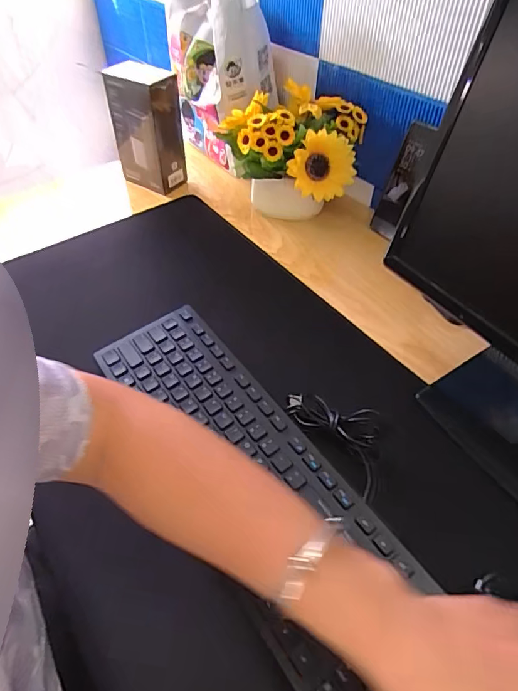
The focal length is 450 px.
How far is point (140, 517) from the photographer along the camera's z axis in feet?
1.051

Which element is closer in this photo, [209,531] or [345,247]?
[209,531]

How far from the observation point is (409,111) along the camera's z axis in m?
0.617

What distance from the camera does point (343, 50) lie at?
912mm

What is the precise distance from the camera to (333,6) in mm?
787

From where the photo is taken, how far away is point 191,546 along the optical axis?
1.007 feet

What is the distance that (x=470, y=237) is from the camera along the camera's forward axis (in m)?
0.612

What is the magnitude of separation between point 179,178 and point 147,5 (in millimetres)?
533

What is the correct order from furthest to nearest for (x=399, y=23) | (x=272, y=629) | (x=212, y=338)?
(x=399, y=23)
(x=212, y=338)
(x=272, y=629)

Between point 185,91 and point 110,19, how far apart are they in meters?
0.656

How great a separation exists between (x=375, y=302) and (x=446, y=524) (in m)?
0.265

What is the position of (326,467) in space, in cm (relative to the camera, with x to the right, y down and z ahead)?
(5.9, 10.9, 41.9)

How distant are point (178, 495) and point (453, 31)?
79.1 centimetres

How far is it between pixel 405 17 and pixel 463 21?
0.324ft

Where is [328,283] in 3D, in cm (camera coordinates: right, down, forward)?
(9.3, -8.5, 61.8)

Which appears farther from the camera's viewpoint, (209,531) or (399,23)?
(399,23)

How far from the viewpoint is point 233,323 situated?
0.678 meters

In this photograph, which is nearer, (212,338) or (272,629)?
(272,629)

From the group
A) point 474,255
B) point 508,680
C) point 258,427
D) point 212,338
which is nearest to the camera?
point 508,680

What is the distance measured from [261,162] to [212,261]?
0.527 feet

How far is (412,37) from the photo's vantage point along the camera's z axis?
75.2cm

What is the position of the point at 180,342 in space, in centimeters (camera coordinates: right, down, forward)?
(-9.0, -0.4, 50.7)

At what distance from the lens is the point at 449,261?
25.70 inches
